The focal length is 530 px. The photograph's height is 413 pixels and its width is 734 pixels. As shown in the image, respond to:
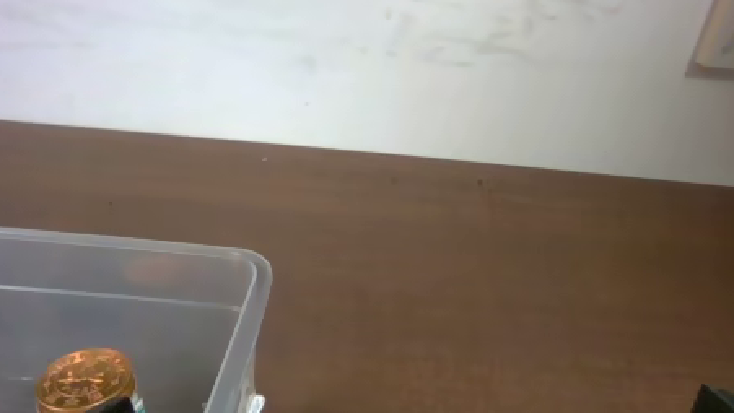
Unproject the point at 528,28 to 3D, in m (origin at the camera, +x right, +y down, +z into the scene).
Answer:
(0.170, -0.187, 0.554)

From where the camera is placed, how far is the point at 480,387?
1.068 ft

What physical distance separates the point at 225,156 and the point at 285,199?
113 mm

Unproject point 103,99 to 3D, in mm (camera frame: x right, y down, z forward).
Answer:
(-295, -119, 612)

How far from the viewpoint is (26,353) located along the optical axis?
0.969ft

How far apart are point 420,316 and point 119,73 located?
439 millimetres

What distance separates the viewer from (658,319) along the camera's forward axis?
39.7cm

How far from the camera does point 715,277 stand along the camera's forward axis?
45.3cm

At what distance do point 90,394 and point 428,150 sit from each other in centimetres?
46.2

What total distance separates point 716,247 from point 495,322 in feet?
0.921

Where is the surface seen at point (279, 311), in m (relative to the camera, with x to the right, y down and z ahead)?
(-0.062, 0.075, 0.376)

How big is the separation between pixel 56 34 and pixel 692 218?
0.708 m

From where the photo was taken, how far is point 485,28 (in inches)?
21.92

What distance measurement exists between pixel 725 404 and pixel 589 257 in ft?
1.366

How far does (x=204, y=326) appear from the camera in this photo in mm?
277

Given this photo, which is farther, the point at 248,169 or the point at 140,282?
the point at 248,169

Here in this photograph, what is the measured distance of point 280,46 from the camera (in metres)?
0.577

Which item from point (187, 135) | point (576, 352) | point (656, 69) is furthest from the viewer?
point (187, 135)

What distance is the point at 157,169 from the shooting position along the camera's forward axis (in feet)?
1.809

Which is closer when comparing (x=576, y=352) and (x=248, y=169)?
(x=576, y=352)

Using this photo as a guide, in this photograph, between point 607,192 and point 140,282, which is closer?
point 140,282

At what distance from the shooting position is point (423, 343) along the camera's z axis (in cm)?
35.6

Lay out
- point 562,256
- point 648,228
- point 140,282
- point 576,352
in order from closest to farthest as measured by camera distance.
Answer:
1. point 140,282
2. point 576,352
3. point 562,256
4. point 648,228
